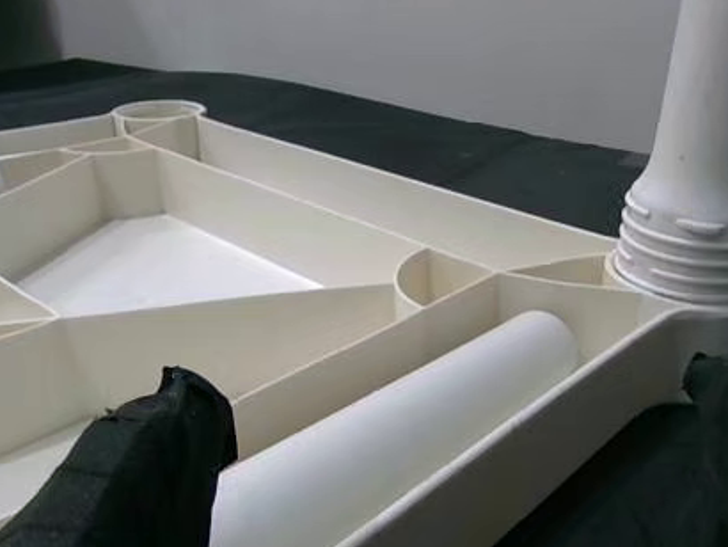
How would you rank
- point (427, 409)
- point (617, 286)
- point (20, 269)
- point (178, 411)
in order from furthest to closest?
1. point (20, 269)
2. point (617, 286)
3. point (427, 409)
4. point (178, 411)

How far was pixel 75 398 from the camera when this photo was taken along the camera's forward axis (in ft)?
0.71

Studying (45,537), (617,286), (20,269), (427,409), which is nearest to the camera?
(45,537)

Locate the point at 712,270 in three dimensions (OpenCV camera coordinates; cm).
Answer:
(9.8, -0.1, 19.7)

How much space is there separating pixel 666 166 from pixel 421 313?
0.08 m

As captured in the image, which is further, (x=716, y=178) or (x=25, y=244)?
(x=25, y=244)

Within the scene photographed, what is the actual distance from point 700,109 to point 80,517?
0.613ft

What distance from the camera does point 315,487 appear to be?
0.15 meters

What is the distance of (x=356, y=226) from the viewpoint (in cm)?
28.4

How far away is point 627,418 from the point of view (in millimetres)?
204

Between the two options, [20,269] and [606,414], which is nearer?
[606,414]

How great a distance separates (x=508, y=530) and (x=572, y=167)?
1.190 ft

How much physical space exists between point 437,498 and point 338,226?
16.2 centimetres

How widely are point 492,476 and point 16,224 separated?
249 mm

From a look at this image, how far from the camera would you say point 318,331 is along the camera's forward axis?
235 millimetres

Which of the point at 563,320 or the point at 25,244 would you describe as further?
the point at 25,244

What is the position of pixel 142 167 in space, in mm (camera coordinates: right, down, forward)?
(-109, -52, 378)

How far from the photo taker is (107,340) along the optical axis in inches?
8.50

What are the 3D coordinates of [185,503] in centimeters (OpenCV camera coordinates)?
(-2.0, 2.6, 8.4)

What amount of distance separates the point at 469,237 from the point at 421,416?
0.14 m

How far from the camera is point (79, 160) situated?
0.35 metres

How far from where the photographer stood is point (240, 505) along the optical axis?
0.463 ft

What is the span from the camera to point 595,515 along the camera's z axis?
0.574 feet
